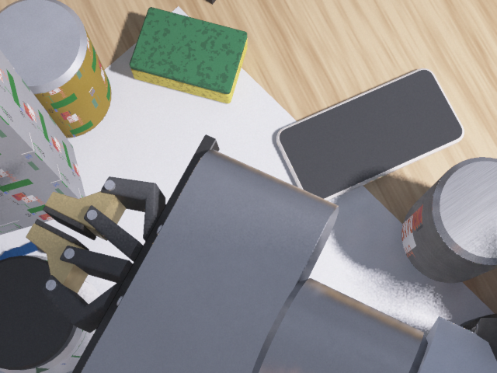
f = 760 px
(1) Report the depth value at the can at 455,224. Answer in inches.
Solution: about 19.7 inches
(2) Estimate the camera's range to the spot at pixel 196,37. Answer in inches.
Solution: about 24.4 inches
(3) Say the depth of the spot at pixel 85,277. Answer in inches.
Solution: about 13.3 inches
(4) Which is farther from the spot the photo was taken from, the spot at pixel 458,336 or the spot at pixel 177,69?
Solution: the spot at pixel 177,69
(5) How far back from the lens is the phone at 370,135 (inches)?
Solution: about 24.5 inches
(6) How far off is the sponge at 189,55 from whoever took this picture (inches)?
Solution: about 24.2 inches
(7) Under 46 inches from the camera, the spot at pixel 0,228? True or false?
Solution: true
